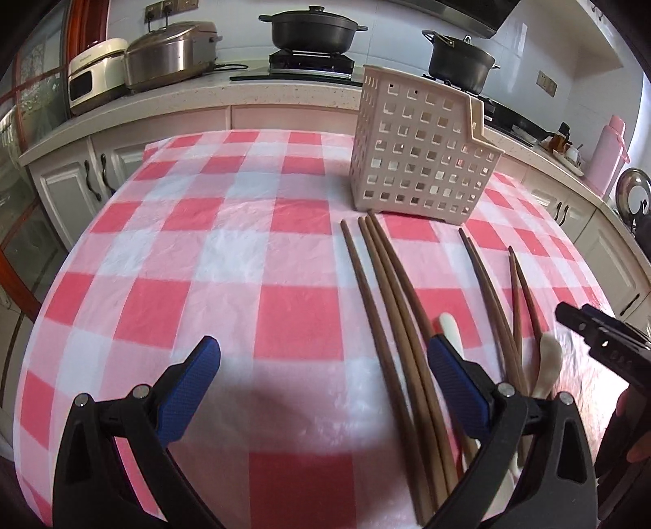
Is the point at column 247, row 433 in front of the point at column 269, row 286, as seen from the camera?
[A] No
[B] Yes

[B] Yes

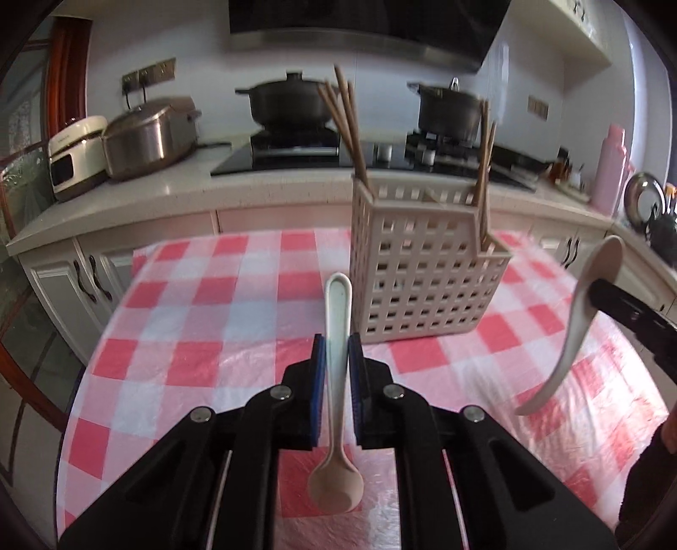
Is the point at column 544, row 167 in front of the point at column 228, row 163, as seen from the camera?
[A] No
[B] Yes

[A] No

